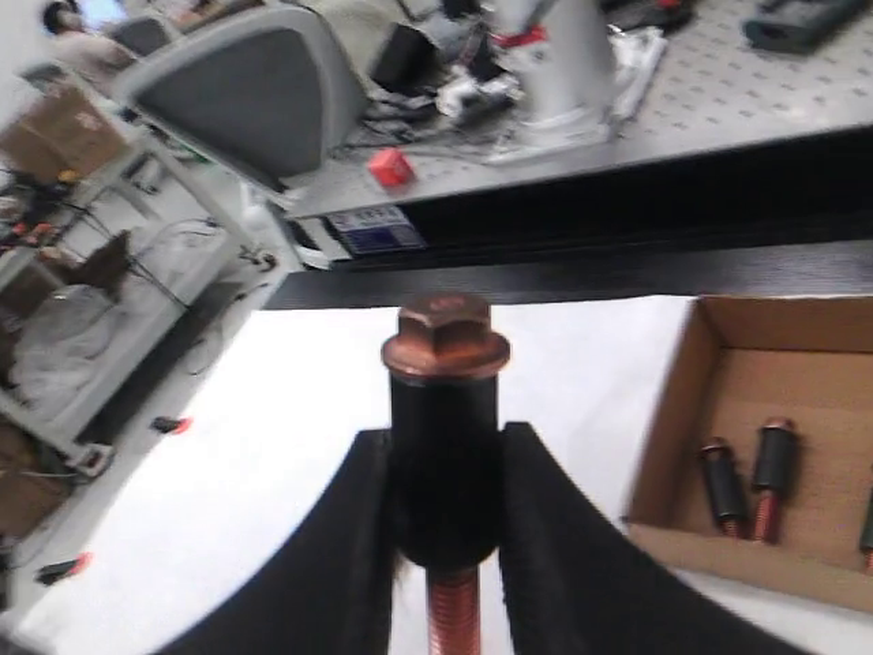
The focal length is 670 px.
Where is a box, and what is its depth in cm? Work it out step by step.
Location: (681, 397)
Endpoints: (749, 298), (749, 583)
Apparent size = 583 − 298 = 285 px
Actual size ≈ 15.9 cm
Depth = focal length × actual size ÷ apparent size = 670 × 15.9 ÷ 285 = 37.4 cm
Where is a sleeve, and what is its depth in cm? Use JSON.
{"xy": [445, 457], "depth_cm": 9.9}
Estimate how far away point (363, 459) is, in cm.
11.2
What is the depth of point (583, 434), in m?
0.449
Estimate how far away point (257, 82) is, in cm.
114.6
